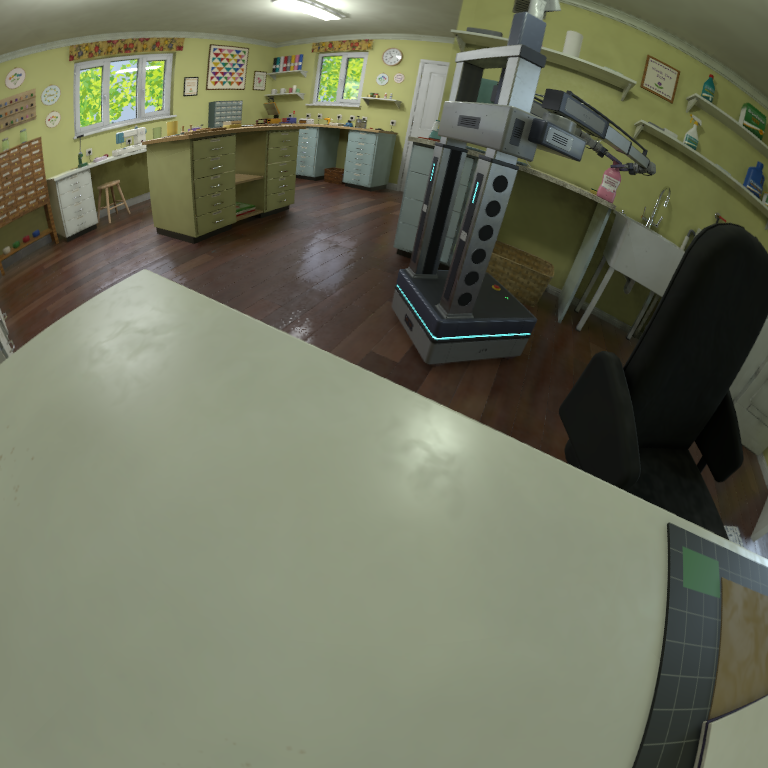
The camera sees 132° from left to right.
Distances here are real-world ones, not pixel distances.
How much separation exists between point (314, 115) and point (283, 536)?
582.0 cm

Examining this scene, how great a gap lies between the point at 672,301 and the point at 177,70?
5.46 metres

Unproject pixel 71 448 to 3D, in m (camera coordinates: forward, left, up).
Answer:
(0.161, 0.224, -0.046)

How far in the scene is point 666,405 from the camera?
21.24 inches

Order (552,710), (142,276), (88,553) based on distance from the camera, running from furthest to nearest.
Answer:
(142,276) > (88,553) > (552,710)

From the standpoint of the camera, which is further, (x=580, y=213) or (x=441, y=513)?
(x=580, y=213)

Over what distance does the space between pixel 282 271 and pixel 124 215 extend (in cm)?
287.9

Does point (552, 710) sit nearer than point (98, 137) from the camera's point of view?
Yes

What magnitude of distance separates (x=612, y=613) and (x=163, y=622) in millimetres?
258

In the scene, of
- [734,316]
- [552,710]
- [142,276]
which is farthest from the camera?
[734,316]

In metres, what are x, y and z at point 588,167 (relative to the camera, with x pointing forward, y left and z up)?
(1.697, -1.449, 1.534)

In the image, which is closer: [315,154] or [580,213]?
[580,213]

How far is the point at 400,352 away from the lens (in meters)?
1.52

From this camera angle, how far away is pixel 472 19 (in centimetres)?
130.0

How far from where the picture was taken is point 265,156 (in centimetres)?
225.7

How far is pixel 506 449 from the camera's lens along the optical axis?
228mm

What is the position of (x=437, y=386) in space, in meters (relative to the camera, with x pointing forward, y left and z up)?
(1.399, -0.226, -0.011)

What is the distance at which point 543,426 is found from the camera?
1321 millimetres

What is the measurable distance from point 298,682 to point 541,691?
4.94 inches

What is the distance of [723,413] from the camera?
556 millimetres

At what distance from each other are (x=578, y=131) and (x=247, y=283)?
2076 mm

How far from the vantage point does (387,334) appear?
1612mm

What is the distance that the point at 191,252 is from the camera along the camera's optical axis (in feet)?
6.74
